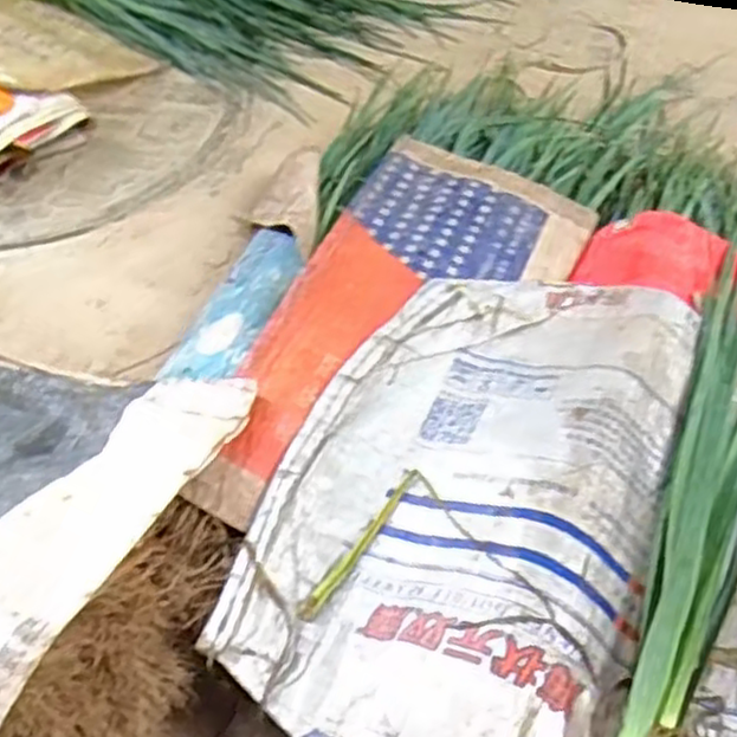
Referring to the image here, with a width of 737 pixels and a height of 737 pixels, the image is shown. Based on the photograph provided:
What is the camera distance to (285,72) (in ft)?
4.67

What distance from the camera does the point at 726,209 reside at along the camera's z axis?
1017 millimetres

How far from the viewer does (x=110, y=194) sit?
1.22 m

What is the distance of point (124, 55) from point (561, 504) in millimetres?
1124

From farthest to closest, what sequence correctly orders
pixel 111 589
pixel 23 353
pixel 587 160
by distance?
pixel 587 160 → pixel 23 353 → pixel 111 589

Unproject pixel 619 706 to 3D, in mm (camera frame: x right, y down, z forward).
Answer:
(179, 242, 603)

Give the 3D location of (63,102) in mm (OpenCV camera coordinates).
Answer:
(-476, -415, 1298)

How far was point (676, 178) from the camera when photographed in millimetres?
1084

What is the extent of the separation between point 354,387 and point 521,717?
1.074ft

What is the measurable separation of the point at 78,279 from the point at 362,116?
524 mm

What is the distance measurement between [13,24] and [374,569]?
48.77 inches

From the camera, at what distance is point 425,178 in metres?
0.99

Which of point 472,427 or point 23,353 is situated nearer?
point 472,427

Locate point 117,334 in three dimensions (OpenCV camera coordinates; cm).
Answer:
(-31.5, -4.3, 104.1)

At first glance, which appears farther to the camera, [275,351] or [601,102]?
[601,102]

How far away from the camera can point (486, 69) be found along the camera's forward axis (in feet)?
4.52

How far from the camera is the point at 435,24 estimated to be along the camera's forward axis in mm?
1514

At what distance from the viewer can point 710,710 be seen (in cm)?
61.6

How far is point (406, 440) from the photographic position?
75.6cm

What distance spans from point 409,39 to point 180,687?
3.846ft

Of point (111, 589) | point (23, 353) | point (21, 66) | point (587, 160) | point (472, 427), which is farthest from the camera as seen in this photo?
point (21, 66)

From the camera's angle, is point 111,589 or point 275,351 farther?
point 275,351

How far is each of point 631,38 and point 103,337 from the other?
1.04 meters
